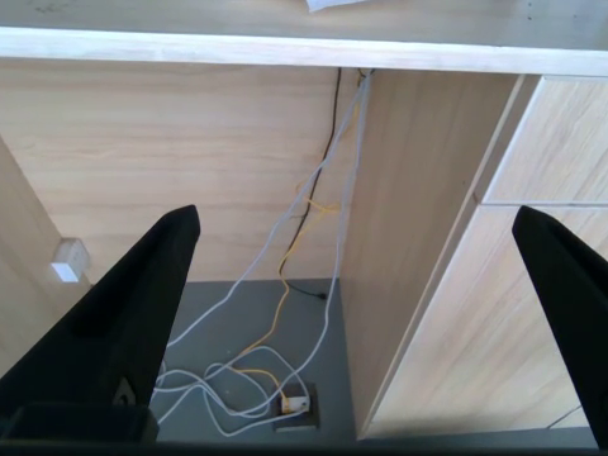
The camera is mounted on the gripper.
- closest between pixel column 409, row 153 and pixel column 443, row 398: Pixel column 409, row 153.
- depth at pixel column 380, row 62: 27.7 centimeters.
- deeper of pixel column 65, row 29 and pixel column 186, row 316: Pixel column 186, row 316.
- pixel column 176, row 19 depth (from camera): 28.1 centimeters.
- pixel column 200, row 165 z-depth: 96.7 centimeters.
